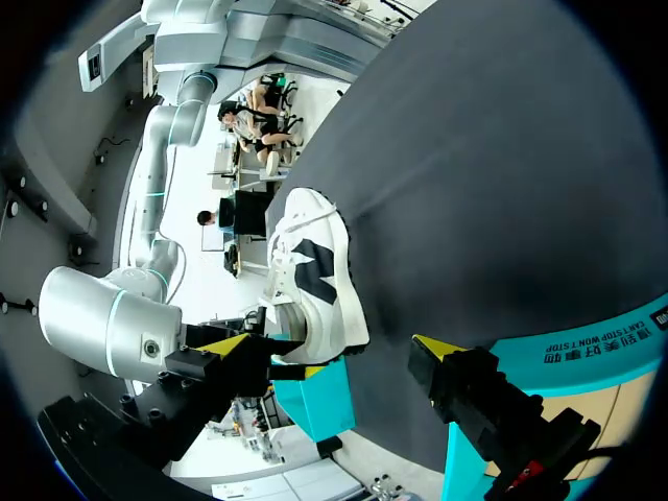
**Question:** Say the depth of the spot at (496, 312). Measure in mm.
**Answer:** roughly 233mm

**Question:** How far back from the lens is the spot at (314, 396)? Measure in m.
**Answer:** roughly 0.488m

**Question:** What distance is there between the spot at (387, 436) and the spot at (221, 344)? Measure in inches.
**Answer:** roughly 21.7in

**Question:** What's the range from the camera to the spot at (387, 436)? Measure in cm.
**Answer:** roughly 40.0cm

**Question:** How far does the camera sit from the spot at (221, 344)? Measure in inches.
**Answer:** roughly 3.3in

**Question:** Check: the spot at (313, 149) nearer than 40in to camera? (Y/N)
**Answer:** Y

